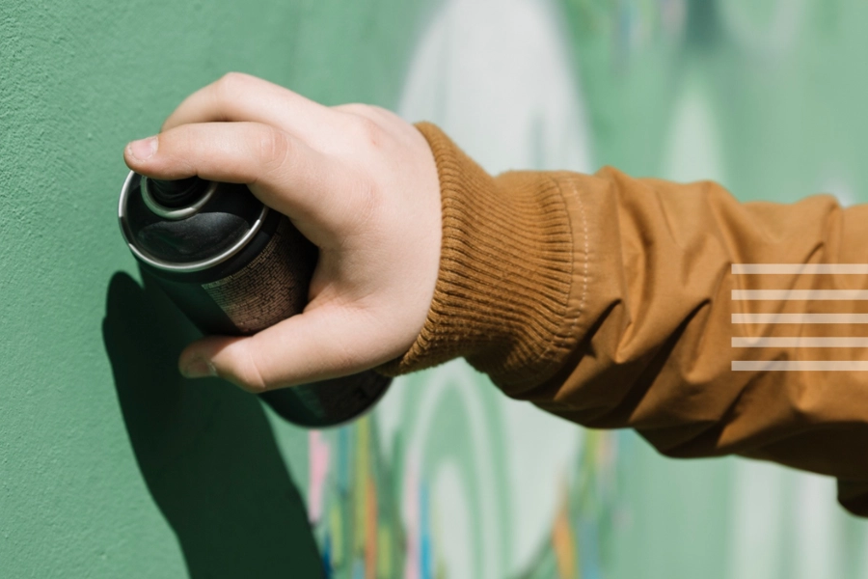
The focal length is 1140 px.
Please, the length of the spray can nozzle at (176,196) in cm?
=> Probably 2.6 centimeters.
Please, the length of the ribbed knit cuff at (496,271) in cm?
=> Probably 8.8 centimeters.
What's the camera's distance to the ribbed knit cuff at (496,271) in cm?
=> Close to 47.6 centimeters.
